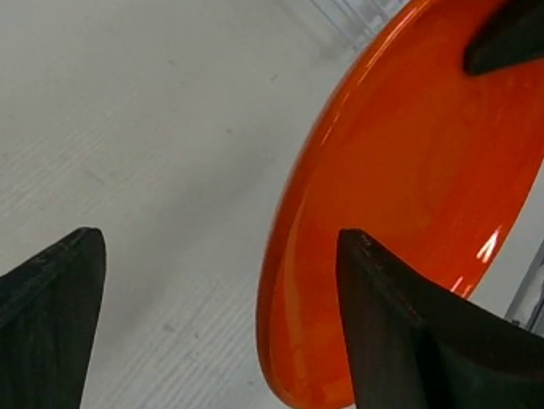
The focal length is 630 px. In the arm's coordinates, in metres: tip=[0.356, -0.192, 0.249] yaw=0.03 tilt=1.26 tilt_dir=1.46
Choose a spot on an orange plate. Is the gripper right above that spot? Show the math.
Orange plate: pixel (420, 157)
Going straight down, the gripper lands at: (64, 335)
Error right in the image ≈ 0.080 m
Error up in the image ≈ 0.041 m
Image right, in the arm's axes = (cos(yaw), sin(yaw)) = (cos(0.03), sin(0.03)) = (1.000, 0.030)
Image up, in the arm's axes = (-sin(yaw), cos(yaw)) = (-0.030, 1.000)
Move = error right × image right + error up × image up = 0.080 × (1.000, 0.030) + 0.041 × (-0.030, 1.000) = (0.079, 0.043) m
Goal = tip + move = (0.356, -0.192) + (0.079, 0.043) = (0.435, -0.149) m
Distance to move = √(0.079² + 0.043²) = 0.090 m
Lined up (within 0.02 m)? 0.090 ≥ 0.02, so no
